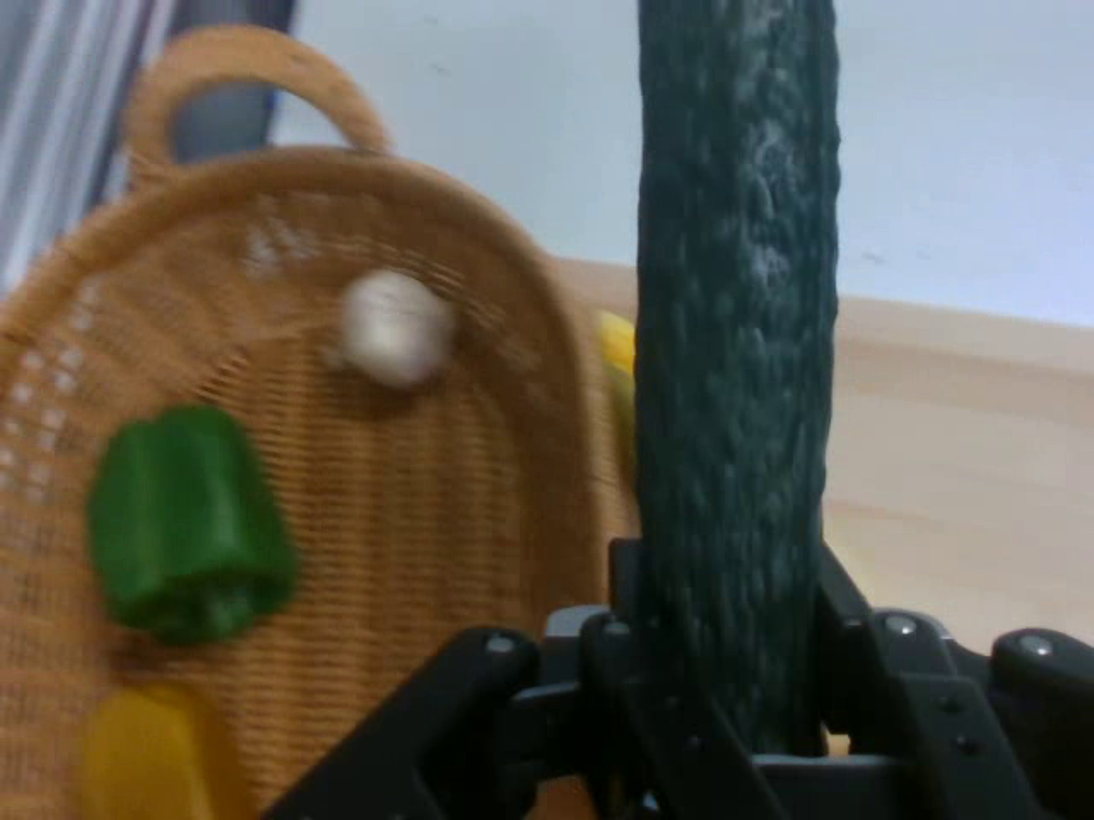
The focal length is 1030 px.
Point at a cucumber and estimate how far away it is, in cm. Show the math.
Pixel: (735, 342)
Edges: (638, 374), (831, 374)
Size in the image = 831 - 638 = 193 px
Real size ~ 2.7 cm
Depth = focal length * real size / size in the image = 1030 * 2.7 / 193 = 14.4 cm
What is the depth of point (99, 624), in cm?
42.5
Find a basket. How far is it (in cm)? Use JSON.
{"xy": [447, 515], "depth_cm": 42.5}
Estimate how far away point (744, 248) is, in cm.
14.0
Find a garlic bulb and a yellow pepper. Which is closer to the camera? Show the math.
Garlic bulb: at (397, 330), depth ~ 41.8 cm
Yellow pepper: at (146, 759), depth ~ 35.0 cm
Depths: 35.0 < 41.8
Closer: yellow pepper
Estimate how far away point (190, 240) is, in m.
0.445
